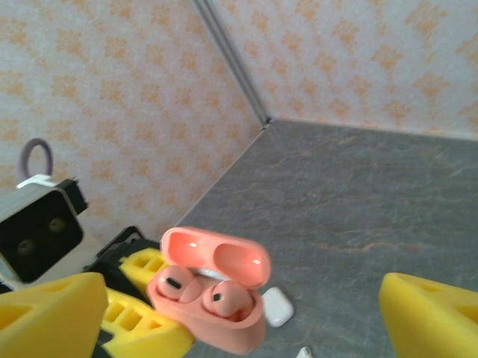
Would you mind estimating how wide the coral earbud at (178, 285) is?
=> 0.015 m
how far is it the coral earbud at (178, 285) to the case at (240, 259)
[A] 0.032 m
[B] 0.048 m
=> [A]
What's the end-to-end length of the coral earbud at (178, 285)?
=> 0.022 m
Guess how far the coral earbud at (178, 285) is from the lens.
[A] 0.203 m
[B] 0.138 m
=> [B]
